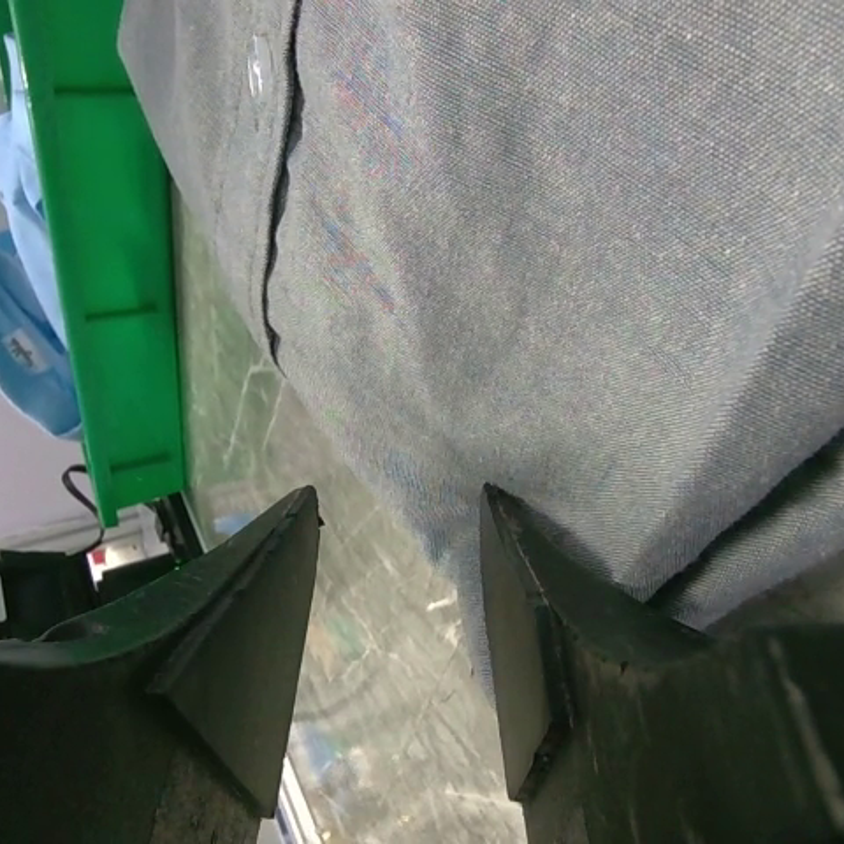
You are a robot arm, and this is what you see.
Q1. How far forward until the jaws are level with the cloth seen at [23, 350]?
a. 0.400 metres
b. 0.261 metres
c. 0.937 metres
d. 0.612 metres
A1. b

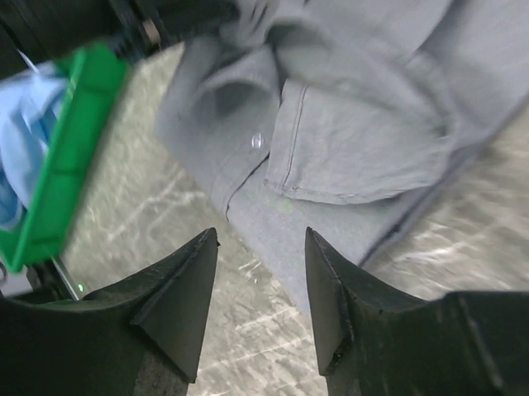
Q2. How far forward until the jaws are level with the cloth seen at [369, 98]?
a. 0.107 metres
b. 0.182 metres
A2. a

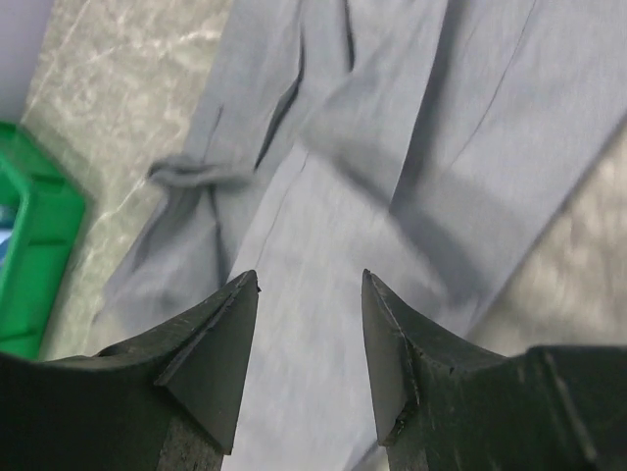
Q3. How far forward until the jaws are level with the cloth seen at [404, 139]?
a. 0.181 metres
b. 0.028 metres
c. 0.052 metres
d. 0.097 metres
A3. d

